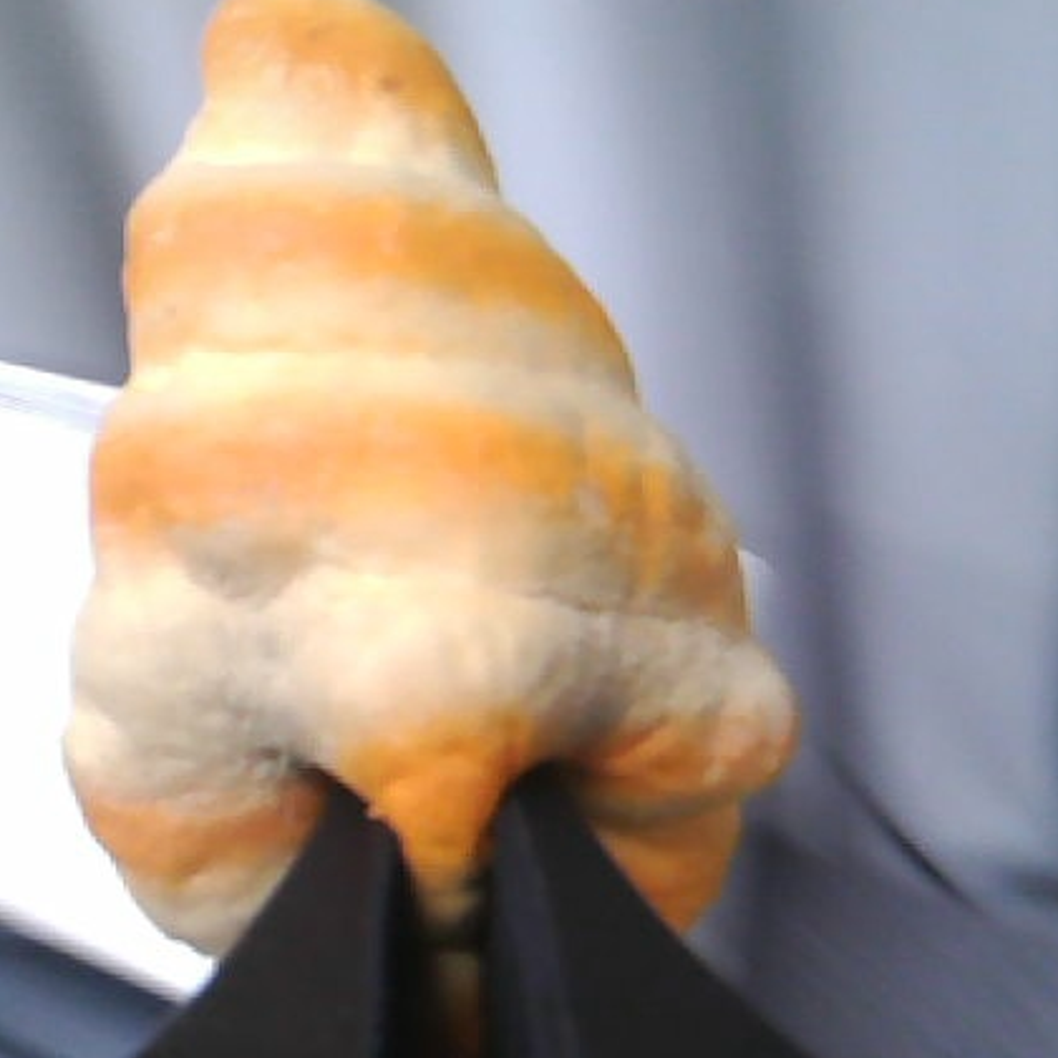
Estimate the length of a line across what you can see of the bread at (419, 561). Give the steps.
Physical size ≈ 8.7 cm
Edges: (387, 12), (442, 937)
Size in pixels = √((442 − 387)² + (937 − 12)²) = 927 px
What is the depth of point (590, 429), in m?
0.108
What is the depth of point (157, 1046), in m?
0.070
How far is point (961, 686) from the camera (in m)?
0.507
